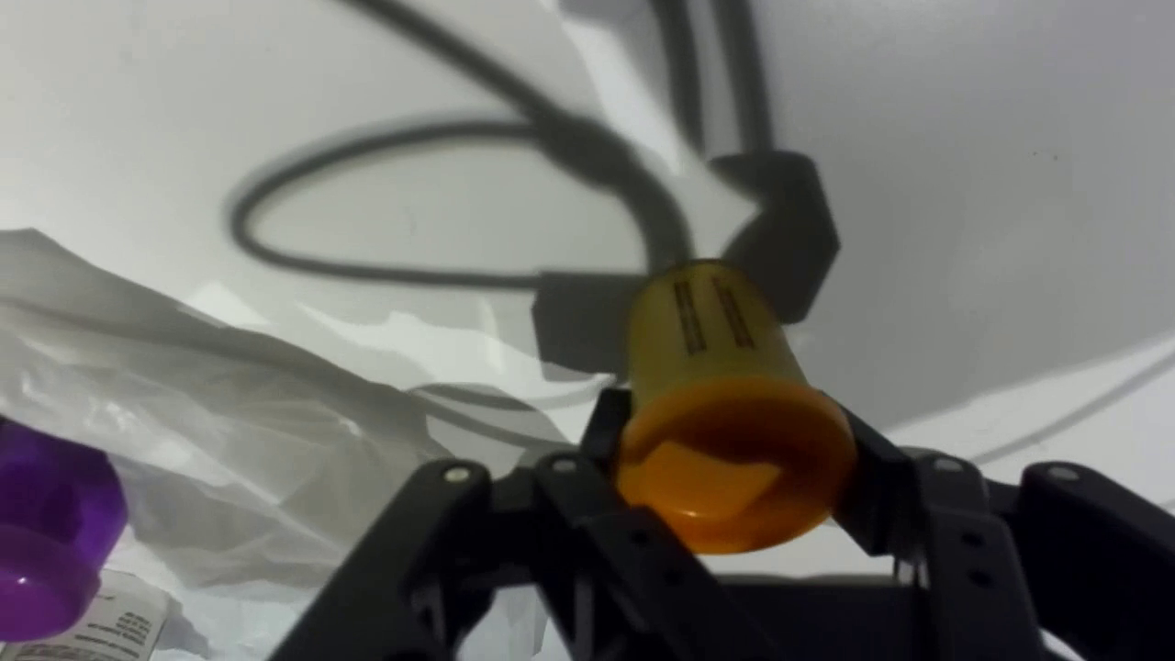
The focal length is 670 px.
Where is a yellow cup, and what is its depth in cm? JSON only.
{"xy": [707, 331], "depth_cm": 14.9}
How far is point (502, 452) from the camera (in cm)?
23.0
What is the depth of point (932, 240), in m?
0.17
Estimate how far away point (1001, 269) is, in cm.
18.0
